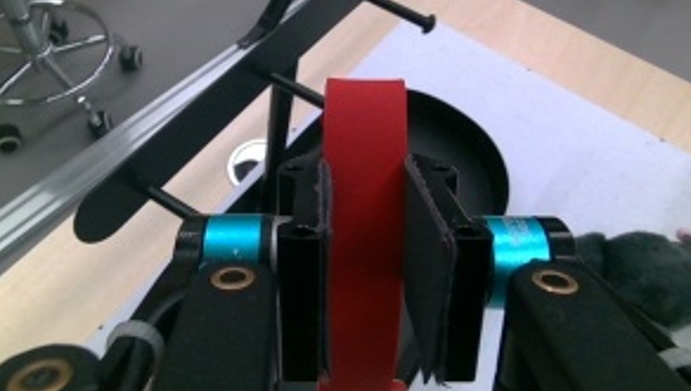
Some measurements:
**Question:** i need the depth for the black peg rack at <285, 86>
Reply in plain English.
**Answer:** Close to 0.194 meters.

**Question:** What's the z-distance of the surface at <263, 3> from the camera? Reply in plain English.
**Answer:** Roughly 1.419 meters.

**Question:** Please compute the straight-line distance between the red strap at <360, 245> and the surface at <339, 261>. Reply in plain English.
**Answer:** Roughly 0.005 meters in a straight line.

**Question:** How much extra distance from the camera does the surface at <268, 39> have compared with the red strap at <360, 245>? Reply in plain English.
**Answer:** 0.086 meters.

